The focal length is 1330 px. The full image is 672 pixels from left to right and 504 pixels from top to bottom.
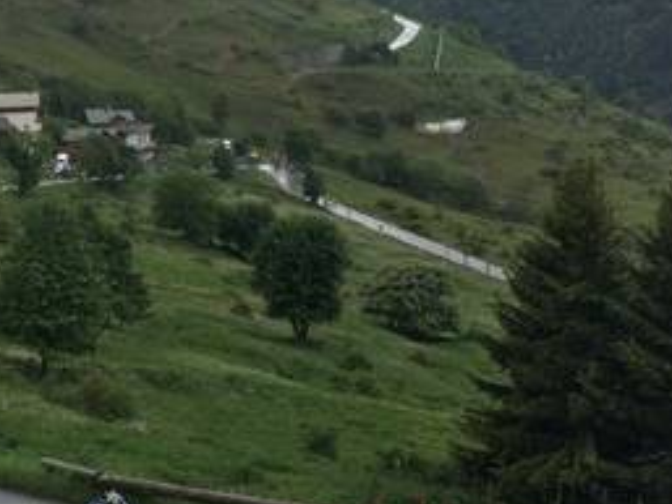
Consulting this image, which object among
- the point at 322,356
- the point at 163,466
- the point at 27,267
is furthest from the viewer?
the point at 322,356

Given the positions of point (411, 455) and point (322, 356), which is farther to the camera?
point (322, 356)

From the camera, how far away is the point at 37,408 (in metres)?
41.2

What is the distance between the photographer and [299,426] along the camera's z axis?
48.4 m

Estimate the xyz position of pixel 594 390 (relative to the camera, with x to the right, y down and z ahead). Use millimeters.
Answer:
(7214, 3948, 39377)

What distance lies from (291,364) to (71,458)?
32471 millimetres

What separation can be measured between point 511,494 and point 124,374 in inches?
725

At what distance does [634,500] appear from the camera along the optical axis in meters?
40.0

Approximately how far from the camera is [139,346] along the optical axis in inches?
2441

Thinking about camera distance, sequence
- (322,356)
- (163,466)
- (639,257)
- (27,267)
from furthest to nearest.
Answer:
(322,356), (27,267), (639,257), (163,466)

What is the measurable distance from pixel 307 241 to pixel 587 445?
38809 mm

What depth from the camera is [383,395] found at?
65095 mm

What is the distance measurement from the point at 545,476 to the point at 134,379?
19047 mm

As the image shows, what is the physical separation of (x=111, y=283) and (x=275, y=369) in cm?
899

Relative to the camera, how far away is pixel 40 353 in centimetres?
5116

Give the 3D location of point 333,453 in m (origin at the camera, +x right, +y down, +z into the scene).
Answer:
(-0.14, 6.79, 45.30)

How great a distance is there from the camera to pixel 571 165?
144 feet

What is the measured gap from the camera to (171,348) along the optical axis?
63694mm

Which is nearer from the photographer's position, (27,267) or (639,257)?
(639,257)

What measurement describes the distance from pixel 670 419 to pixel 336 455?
36.5 ft

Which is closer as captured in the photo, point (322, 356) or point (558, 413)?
point (558, 413)

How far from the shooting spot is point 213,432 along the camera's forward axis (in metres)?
45.4

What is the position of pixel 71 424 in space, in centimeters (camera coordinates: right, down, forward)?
(-792, 521, 3932)
